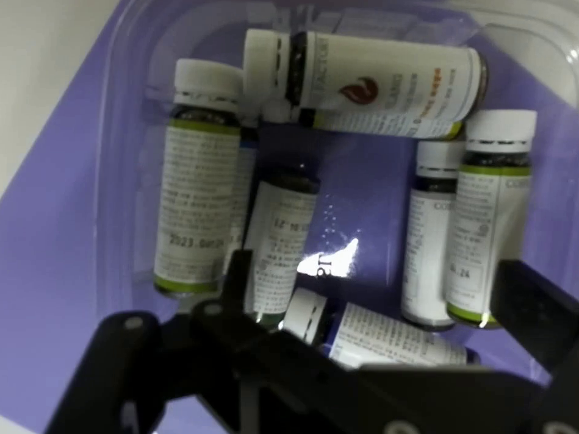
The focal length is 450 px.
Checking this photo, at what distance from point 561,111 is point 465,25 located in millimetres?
59

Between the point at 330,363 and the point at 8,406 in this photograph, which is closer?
the point at 330,363

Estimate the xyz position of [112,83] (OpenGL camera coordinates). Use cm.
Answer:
(-7.1, 5.4, -18.2)

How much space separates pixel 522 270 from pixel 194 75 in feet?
0.399

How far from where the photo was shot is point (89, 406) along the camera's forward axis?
0.082 metres

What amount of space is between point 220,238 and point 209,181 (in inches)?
0.81

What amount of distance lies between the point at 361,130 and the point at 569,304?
0.087m

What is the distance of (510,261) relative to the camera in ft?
0.496

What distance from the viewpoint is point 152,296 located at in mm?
200

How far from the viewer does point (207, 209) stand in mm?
149

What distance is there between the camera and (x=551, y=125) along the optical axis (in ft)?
0.652

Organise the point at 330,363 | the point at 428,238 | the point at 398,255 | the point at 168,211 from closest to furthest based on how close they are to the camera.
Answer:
the point at 330,363
the point at 168,211
the point at 428,238
the point at 398,255

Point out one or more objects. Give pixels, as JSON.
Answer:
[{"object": "clear container", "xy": [110, 198]}]

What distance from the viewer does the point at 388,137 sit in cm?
18.5

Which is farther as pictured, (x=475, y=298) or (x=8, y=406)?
(x=8, y=406)

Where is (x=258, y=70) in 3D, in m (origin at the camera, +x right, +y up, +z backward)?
(-0.010, 0.046, -0.141)

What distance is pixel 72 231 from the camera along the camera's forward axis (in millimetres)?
192

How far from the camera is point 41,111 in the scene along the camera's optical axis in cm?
18.3
